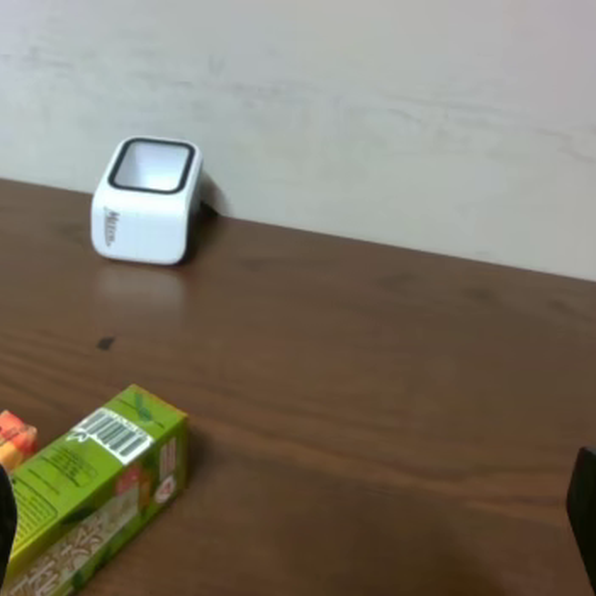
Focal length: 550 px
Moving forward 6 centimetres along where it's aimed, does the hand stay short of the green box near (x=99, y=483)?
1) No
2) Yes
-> 2) Yes
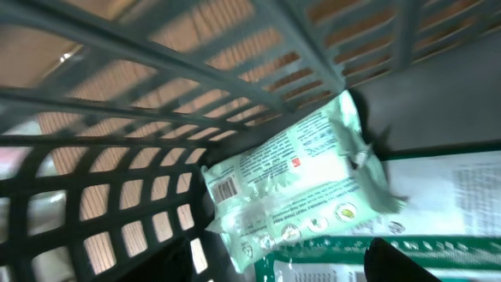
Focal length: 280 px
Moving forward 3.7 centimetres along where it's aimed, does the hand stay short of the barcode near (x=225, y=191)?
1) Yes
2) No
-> 1) Yes
